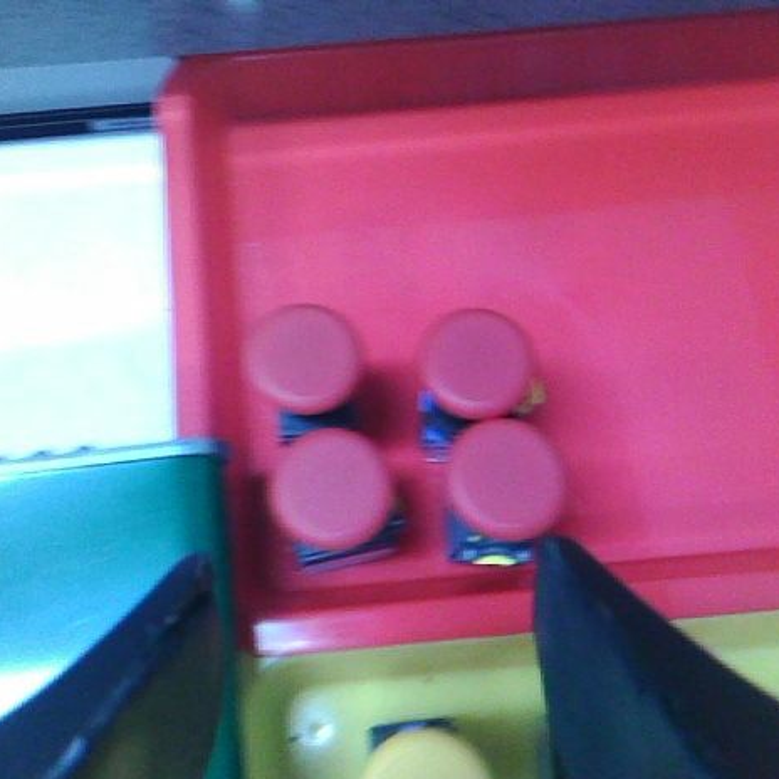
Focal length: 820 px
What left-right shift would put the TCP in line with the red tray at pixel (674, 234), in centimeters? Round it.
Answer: 13 cm to the right, approximately.
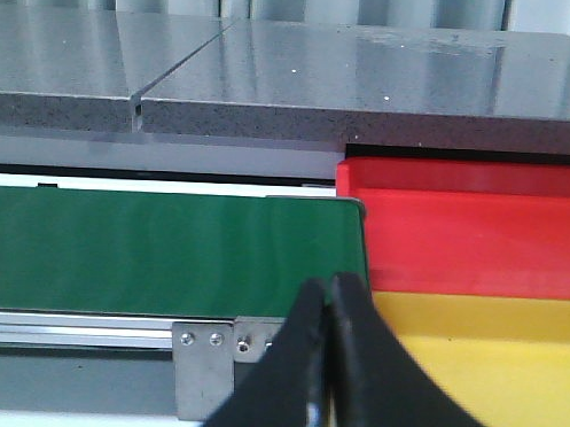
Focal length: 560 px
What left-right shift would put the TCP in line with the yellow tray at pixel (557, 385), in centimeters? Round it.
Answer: 14 cm to the right, approximately.
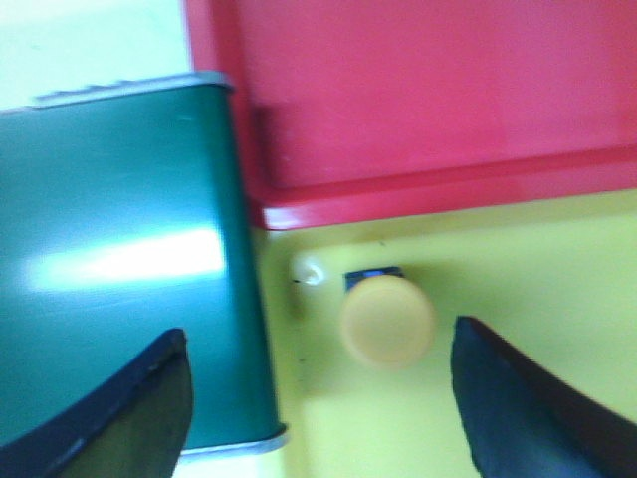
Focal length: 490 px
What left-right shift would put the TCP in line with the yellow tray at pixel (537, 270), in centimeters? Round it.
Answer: 11 cm to the right, approximately.
